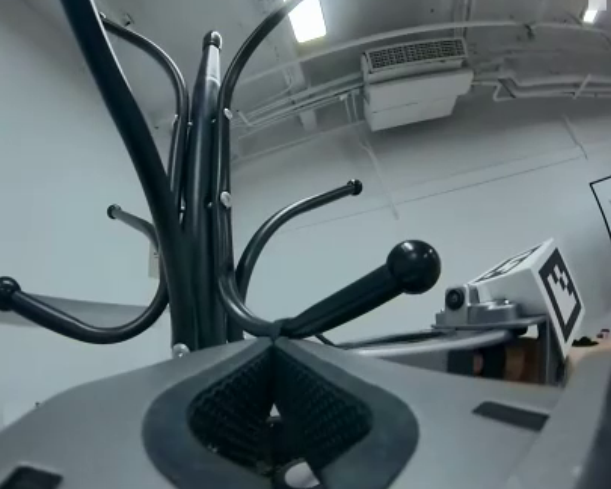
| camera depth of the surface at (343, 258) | 2.0 metres |
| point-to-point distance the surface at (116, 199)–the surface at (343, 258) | 1.8 metres |
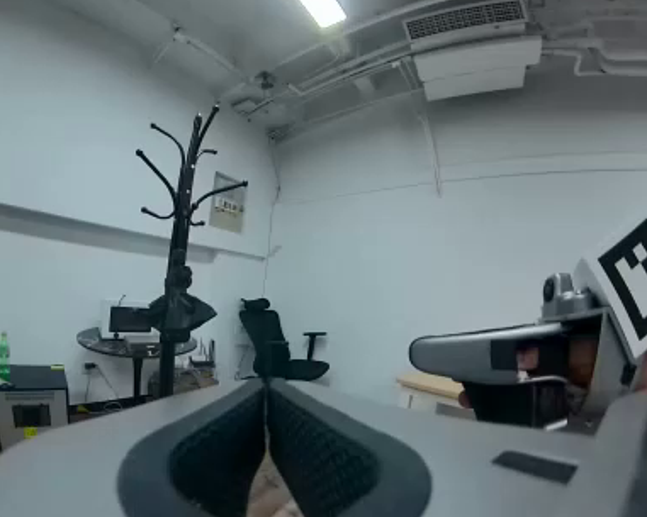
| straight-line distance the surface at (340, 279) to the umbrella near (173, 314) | 2.0 metres |
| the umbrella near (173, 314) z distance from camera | 0.6 metres |
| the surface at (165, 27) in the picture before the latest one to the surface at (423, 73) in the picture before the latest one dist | 2.0 metres |
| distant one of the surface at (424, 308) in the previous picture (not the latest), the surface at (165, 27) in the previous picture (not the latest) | the surface at (424, 308) in the previous picture (not the latest) |
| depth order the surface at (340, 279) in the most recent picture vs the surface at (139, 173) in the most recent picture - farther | the surface at (340, 279) in the most recent picture |
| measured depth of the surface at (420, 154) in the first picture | 2.1 metres |
